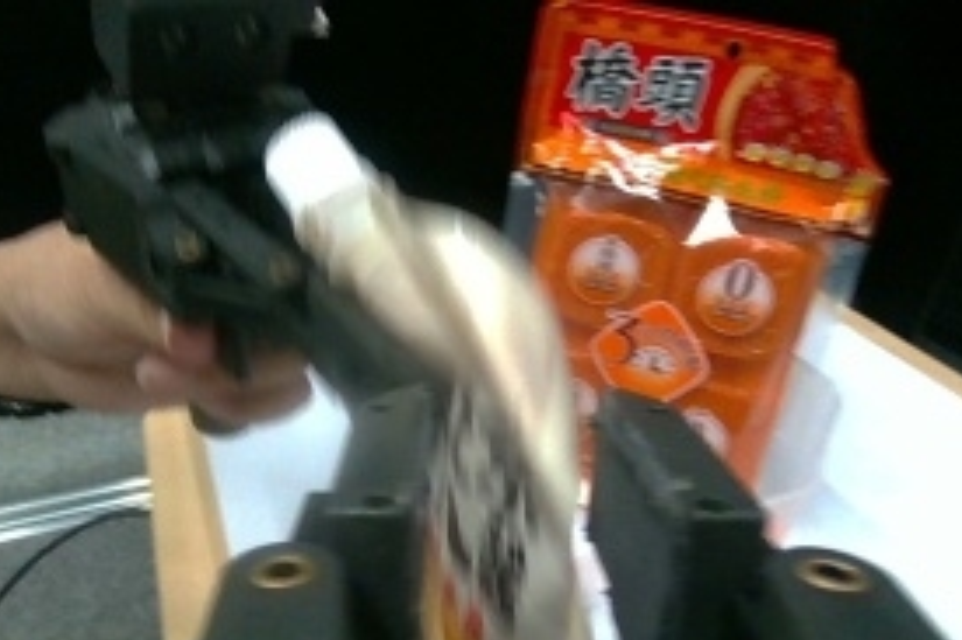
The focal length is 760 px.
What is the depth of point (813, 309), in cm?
38.6
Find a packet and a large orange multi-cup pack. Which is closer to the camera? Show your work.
Packet: pixel (425, 264), depth ≈ 14.0 cm
Large orange multi-cup pack: pixel (697, 194), depth ≈ 38.4 cm
Compare the depths: 14.0 < 38.4
Closer: packet
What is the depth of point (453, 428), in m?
0.14
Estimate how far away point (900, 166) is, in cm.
141.6
